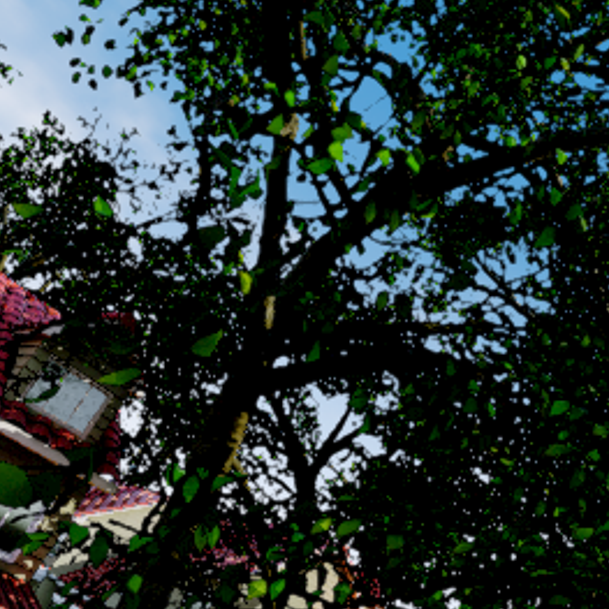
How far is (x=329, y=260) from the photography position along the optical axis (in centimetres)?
1193

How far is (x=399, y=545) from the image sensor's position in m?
3.57

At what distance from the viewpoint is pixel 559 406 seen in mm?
4690

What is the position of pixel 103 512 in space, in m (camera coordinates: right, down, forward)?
(-10.31, 11.17, 41.03)

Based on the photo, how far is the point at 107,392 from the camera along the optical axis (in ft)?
55.5

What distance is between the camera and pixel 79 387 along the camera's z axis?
16626mm

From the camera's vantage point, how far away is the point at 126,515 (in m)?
42.1

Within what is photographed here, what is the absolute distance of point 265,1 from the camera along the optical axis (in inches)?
263

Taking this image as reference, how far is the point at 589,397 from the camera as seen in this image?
742 cm

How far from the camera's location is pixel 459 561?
18.6 feet

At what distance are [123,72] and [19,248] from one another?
7645 millimetres

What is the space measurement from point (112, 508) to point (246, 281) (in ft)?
133

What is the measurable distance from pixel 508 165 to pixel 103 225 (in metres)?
9.95

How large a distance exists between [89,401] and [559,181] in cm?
1817

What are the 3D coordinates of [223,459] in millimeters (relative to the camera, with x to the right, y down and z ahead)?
(-1039, 2168, 10448)

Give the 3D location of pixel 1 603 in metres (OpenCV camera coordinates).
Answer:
(-5.15, 5.26, 13.71)

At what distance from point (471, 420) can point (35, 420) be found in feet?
33.8
